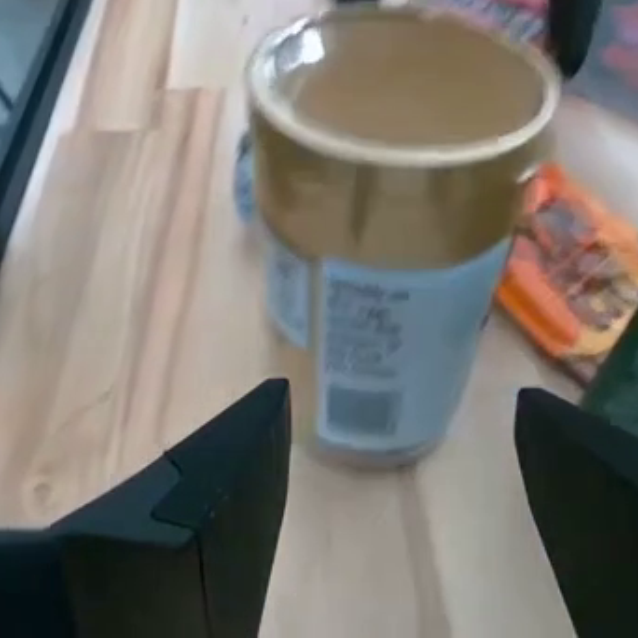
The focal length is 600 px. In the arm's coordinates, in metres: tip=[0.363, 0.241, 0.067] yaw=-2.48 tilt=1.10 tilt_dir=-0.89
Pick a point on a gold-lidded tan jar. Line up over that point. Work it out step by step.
Gold-lidded tan jar: at (387, 230)
Where the gripper would land: (397, 554)
Offset right in the picture ≈ -0.004 m
Offset up in the picture ≈ 0.019 m
Picture right, in the arm's axes = (cos(yaw), sin(yaw)) = (cos(-2.48), sin(-2.48)) = (-0.789, -0.614)
Picture up, in the arm's axes = (-sin(yaw), cos(yaw)) = (0.614, -0.789)
Move = offset right · picture right + offset up · picture up = -0.004 · (-0.789, -0.614) + 0.019 · (0.614, -0.789) = (0.015, -0.013) m
Target = tip + move = (0.363, 0.241) + (0.015, -0.013) = (0.378, 0.228) m
Distance to move = √(0.015² + (-0.013)²) = 0.01985 m
Lined up before moving (within 0.02 m)? 0.01985 < 0.02, so yes
